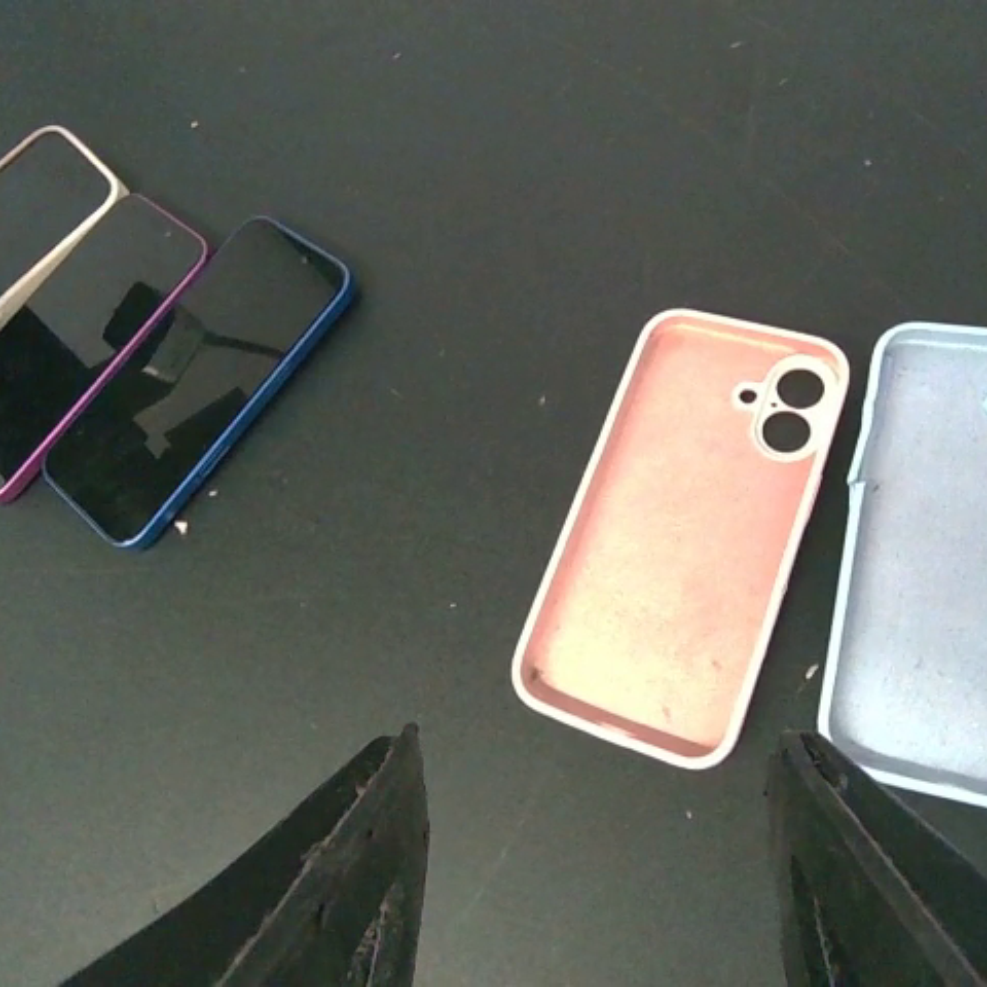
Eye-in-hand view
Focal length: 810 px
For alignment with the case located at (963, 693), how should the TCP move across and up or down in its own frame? Right: 111 millimetres, down: 85 millimetres
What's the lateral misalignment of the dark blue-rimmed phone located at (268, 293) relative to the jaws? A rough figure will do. Left: 138 millimetres
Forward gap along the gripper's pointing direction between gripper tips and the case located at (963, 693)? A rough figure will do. About 119 millimetres
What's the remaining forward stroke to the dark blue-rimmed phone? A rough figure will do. About 271 millimetres
